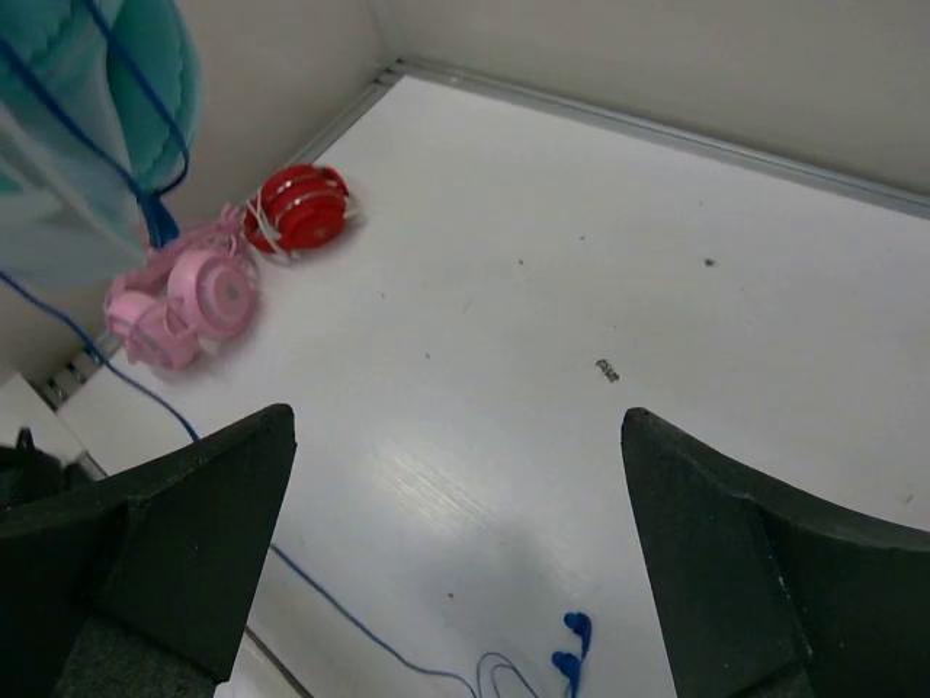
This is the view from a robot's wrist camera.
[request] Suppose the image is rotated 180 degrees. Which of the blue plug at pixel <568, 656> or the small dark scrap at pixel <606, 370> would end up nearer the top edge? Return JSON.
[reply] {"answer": "the blue plug"}
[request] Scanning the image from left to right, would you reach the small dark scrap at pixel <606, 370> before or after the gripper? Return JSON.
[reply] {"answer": "after"}
